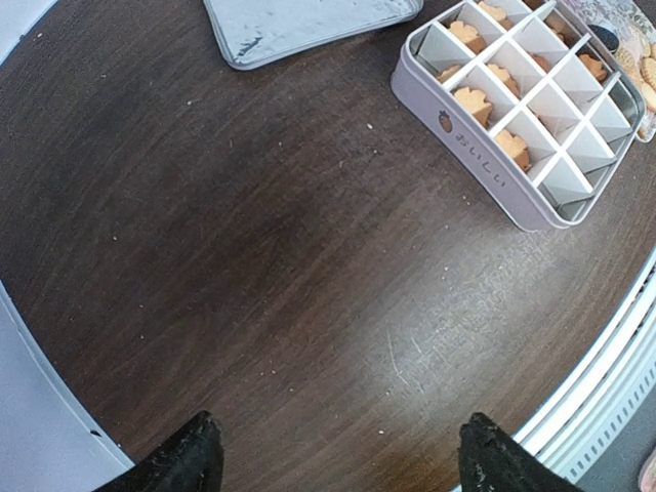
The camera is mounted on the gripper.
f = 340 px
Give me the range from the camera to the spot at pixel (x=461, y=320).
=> 0.260 m
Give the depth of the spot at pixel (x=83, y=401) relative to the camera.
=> 0.248 m
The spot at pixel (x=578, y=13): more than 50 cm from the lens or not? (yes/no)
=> No
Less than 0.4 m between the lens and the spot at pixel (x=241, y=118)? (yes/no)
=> Yes
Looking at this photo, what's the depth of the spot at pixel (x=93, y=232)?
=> 0.250 m
